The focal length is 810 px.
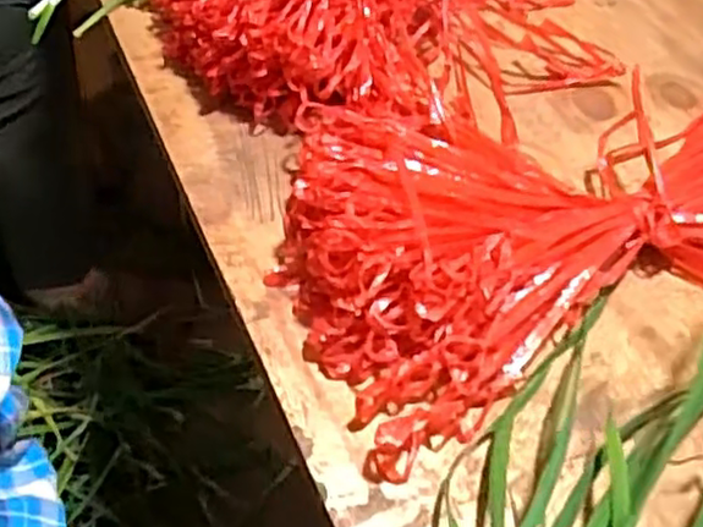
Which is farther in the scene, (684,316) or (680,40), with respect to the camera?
(680,40)

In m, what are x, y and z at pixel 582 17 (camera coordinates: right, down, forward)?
(0.179, -0.193, 0.635)

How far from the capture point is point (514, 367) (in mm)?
429

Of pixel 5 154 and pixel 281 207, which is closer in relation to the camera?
pixel 281 207

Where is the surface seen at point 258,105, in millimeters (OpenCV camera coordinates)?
(-59, -101, 506)

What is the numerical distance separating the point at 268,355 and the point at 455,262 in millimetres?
107

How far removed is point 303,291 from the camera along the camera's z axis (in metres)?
0.449

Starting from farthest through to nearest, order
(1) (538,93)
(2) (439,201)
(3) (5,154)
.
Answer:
(3) (5,154) > (1) (538,93) > (2) (439,201)

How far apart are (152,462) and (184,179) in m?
0.556

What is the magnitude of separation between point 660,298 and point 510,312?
0.345 feet

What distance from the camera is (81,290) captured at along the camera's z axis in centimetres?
100.1

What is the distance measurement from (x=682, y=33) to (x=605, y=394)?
12.84 inches

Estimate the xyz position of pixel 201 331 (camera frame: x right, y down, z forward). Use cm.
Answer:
(-20.3, 9.0, 108.8)

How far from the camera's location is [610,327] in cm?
46.5

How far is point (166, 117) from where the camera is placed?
0.508 m

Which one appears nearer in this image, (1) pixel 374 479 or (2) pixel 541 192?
(1) pixel 374 479

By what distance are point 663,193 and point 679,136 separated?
0.327ft

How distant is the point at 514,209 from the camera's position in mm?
453

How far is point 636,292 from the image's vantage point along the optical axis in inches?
18.98

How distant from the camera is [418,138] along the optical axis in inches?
18.25

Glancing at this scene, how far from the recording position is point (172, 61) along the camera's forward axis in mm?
534

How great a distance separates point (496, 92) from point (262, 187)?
183mm

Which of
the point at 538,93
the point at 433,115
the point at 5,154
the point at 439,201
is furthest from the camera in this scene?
the point at 5,154
